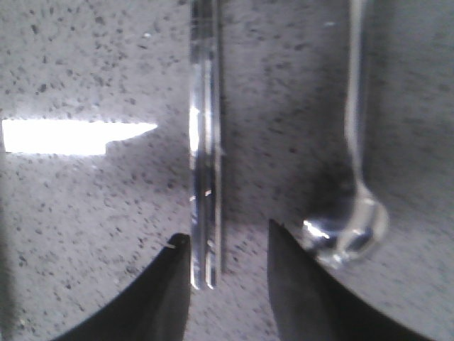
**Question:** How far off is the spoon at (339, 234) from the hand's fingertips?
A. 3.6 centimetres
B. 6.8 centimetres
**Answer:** B

